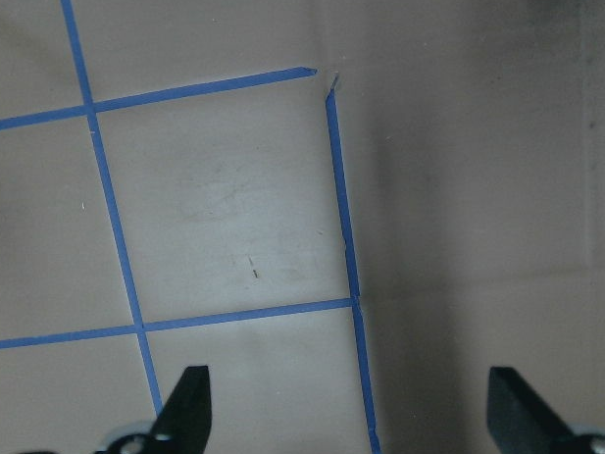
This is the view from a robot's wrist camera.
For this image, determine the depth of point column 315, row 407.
Around 50.9 centimetres
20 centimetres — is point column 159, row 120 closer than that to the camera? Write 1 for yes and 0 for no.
0
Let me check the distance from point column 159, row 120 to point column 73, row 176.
Around 11.1 centimetres
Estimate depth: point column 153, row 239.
Around 48.3 centimetres
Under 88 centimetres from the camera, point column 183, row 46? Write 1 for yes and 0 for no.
1
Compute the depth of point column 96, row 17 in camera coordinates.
Around 44.4 centimetres
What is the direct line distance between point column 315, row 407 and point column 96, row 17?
Around 46.5 centimetres
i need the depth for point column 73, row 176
Around 47.4 centimetres
